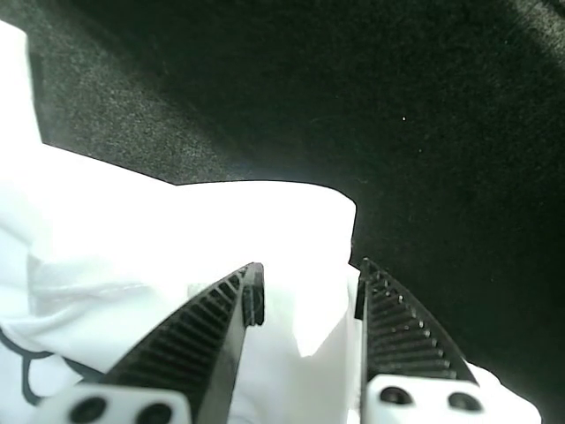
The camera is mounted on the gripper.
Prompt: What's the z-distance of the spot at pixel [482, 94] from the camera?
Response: About 14.7 cm

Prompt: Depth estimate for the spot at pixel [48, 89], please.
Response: About 14.7 cm

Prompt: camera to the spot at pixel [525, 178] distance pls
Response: About 15.5 cm

